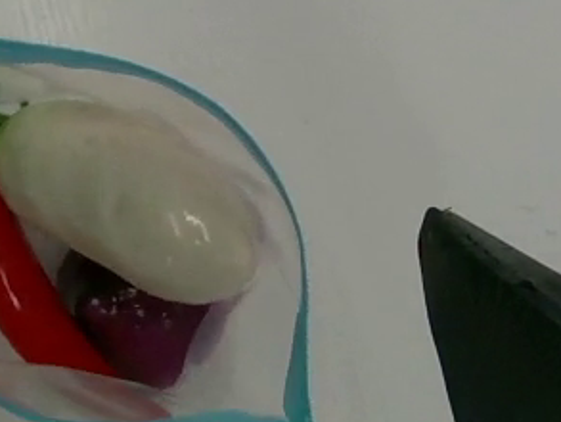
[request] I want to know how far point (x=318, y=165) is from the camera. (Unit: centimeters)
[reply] 41.5 centimeters
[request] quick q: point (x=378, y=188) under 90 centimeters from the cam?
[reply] yes
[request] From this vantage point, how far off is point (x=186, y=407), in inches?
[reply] 14.8 inches
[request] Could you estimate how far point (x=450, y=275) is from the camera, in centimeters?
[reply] 13.3 centimeters
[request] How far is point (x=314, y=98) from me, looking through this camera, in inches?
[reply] 16.6 inches
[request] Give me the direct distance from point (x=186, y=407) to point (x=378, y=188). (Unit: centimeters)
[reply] 15.3 centimeters
